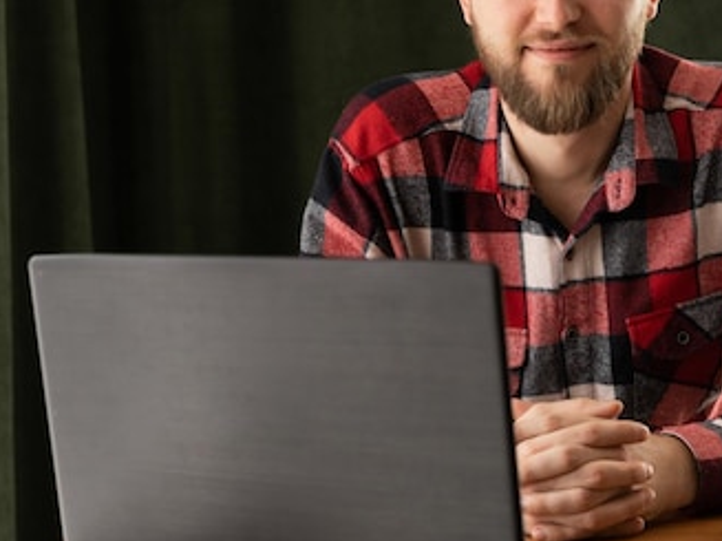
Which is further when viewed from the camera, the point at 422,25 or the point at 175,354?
the point at 422,25

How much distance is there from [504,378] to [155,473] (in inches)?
10.9

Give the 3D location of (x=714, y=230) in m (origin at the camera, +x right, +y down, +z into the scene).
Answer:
(0.39, -0.04, 1.86)

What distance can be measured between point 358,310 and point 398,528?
138 millimetres

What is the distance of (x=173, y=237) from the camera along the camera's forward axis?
3.26 m

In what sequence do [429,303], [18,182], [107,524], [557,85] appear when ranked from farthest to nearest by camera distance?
[18,182] → [557,85] → [107,524] → [429,303]

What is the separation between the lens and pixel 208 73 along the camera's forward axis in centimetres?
322

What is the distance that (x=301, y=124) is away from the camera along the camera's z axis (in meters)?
3.23

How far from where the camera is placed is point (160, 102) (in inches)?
126

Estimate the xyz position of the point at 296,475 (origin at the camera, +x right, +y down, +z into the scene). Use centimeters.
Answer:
(-4, 13, 107)

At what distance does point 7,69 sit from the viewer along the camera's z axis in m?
2.76

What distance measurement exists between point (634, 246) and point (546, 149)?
0.51ft

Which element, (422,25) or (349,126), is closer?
(349,126)

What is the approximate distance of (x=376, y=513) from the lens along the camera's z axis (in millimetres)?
1047

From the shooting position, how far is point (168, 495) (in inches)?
44.5

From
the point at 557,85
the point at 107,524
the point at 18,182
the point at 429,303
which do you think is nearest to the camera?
the point at 429,303

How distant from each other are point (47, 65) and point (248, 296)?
1903 millimetres

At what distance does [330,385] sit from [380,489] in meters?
0.07

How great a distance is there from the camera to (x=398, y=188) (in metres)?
1.96

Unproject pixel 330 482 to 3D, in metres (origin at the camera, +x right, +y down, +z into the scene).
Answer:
(-0.02, 0.13, 1.06)

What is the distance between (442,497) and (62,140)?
1982 millimetres

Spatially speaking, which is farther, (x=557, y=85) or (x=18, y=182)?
(x=18, y=182)

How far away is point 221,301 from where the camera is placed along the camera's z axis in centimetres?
106
